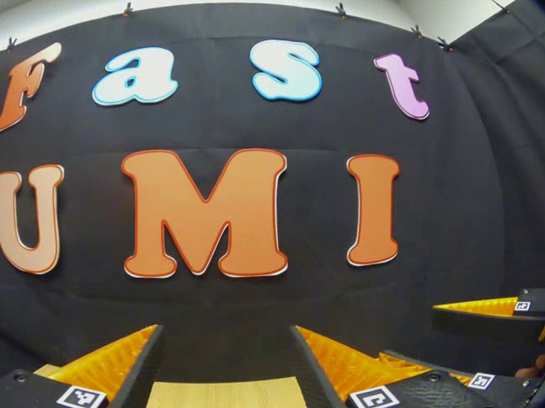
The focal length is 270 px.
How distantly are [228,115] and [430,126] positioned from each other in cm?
58.6

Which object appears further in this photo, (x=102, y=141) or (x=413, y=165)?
(x=413, y=165)

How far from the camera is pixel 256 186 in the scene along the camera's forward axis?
0.54m

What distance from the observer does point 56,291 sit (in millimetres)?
455

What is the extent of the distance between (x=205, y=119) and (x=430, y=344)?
3.214 ft

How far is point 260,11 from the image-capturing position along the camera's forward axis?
22.95 inches

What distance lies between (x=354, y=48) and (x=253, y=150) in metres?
0.49

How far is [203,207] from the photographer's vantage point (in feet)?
1.69

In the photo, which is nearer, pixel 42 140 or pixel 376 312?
pixel 42 140

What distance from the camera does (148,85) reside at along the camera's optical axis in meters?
0.50

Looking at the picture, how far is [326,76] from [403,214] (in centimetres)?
44.5

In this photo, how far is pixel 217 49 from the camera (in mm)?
552

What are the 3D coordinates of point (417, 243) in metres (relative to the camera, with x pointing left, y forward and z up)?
(-0.405, 0.653, -0.118)

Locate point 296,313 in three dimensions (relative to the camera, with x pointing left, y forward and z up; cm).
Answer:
(-6.6, 58.3, -29.2)

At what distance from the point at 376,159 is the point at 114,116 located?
62.6 cm

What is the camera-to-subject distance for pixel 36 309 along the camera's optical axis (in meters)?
0.44

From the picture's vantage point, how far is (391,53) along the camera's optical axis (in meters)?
0.65

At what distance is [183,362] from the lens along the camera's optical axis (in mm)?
534

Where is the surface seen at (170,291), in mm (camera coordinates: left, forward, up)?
(212, 509, -214)

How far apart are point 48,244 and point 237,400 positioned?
624mm
